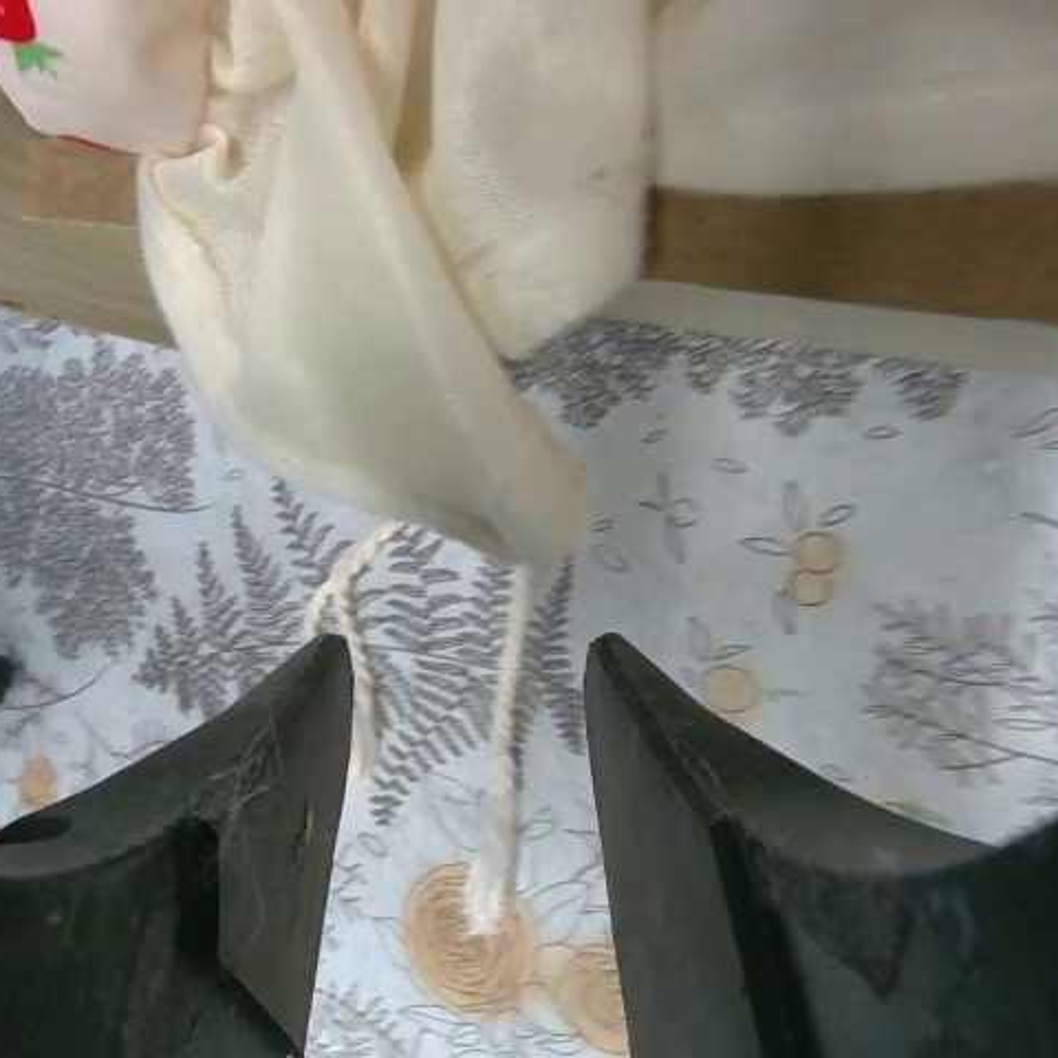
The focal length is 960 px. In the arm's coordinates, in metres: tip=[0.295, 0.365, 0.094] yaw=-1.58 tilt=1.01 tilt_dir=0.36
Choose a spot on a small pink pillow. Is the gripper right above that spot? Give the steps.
Small pink pillow: at (95, 60)
Spot straight below the gripper: (654, 628)
Offset right in the image ~ -0.009 m
Offset up in the image ~ 0.067 m
Image right, in the arm's axes = (cos(yaw), sin(yaw)) = (cos(-1.58), sin(-1.58)) = (-0.009, -1.000)
Image up, in the arm's axes = (-sin(yaw), cos(yaw)) = (1.000, -0.009)
Move = offset right * image right + offset up * image up = -0.009 * (-0.009, -1.000) + 0.067 * (1.000, -0.009) = (0.067, 0.008) m
New position = tip + move = (0.295, 0.365) + (0.067, 0.008) = (0.362, 0.373) m
Length of the move = sqrt(0.067**2 + 0.008**2) = 0.067 m
Lined up (within 0.02 m)? 0.067 >= 0.02, so no
